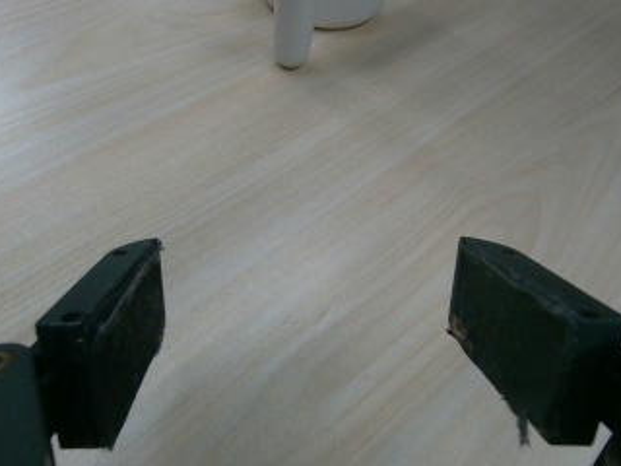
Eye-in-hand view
Between the spot at [49, 202] and the spot at [567, 187], the one closer to the camera is the spot at [49, 202].
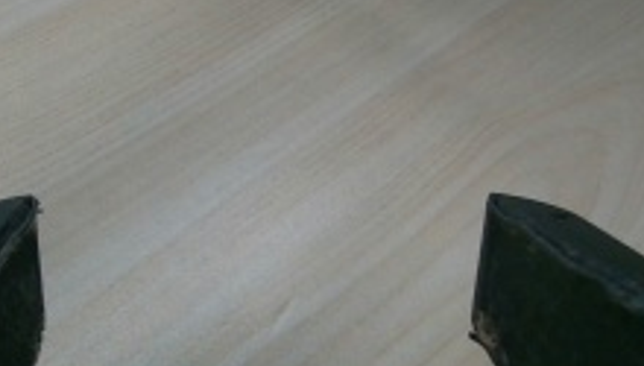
Between the spot at [39, 183] and the spot at [586, 10], the one closer to the camera is the spot at [39, 183].
